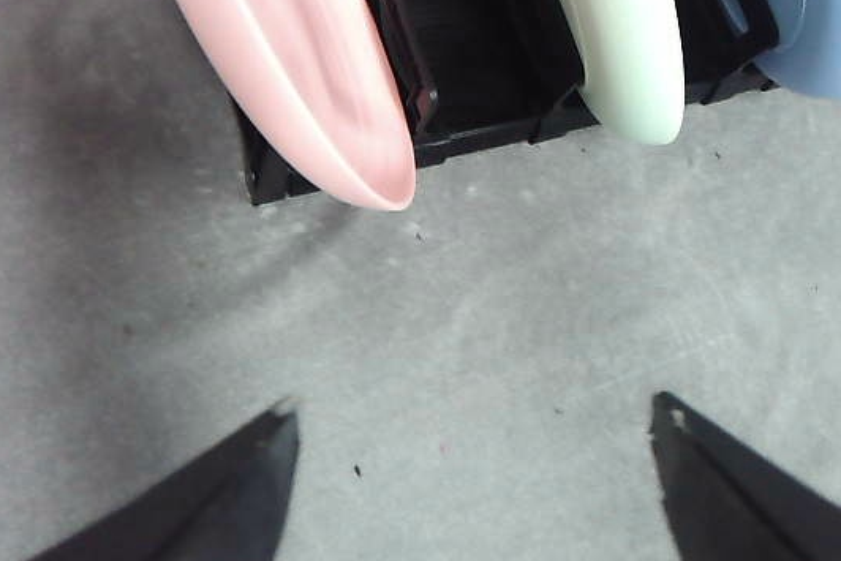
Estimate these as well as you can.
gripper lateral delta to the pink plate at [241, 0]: Left: 0.068 m.
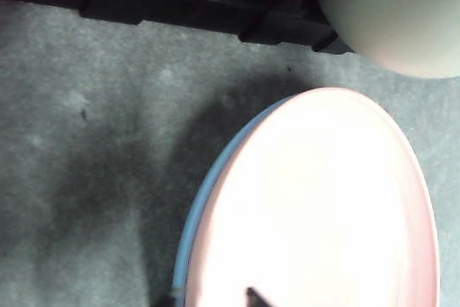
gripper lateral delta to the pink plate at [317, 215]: Right: 0.059 m.
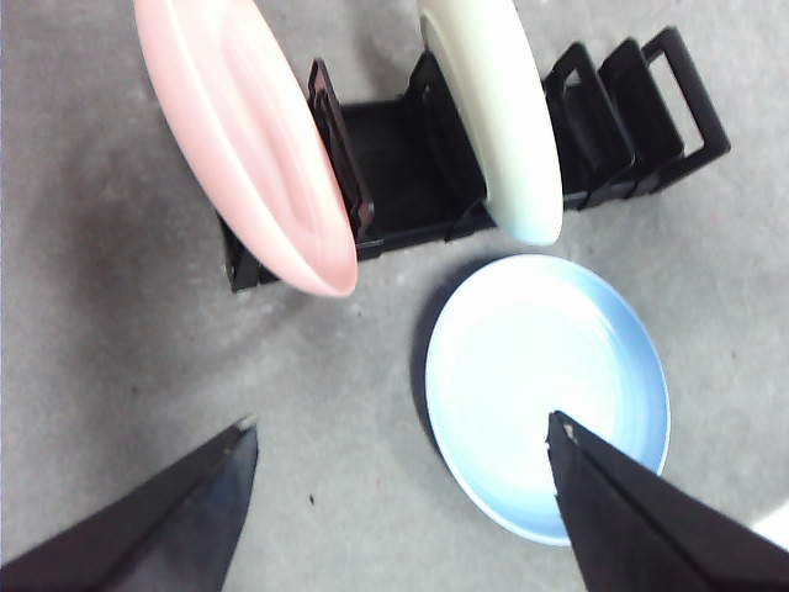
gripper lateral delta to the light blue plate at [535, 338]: Right: 0.101 m.
